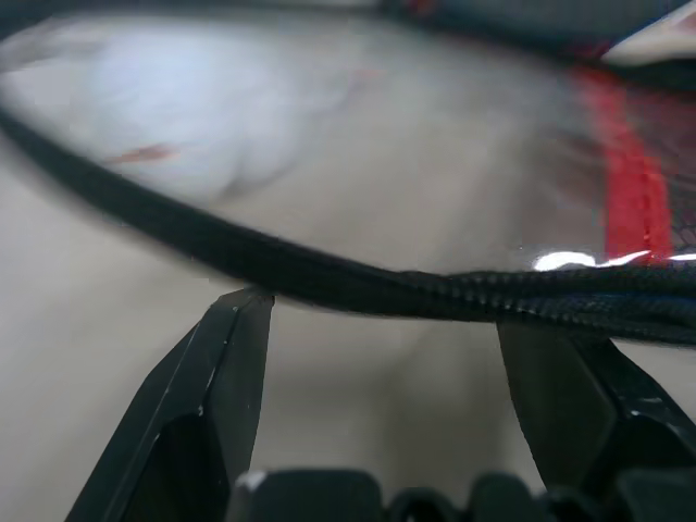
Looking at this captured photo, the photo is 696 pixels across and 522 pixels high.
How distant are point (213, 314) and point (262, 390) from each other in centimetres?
2.0

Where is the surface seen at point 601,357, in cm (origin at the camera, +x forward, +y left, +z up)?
(6.8, -4.1, -1.5)

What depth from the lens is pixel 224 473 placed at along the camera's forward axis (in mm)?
66

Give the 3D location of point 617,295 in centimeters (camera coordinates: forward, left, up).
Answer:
(7.4, -4.8, -0.5)

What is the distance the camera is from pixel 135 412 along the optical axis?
0.06 metres

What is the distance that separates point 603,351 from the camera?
0.07 meters

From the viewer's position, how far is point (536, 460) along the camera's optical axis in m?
0.08

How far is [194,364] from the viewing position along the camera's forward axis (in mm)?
66

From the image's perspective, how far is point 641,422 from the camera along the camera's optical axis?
0.06m

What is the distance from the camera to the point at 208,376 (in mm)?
64

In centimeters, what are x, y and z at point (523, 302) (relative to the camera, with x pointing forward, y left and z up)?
(7.6, -3.2, -0.7)

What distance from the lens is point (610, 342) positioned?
2.81 inches

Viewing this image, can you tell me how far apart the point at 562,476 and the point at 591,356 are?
0.83 inches

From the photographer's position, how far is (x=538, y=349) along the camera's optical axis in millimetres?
76
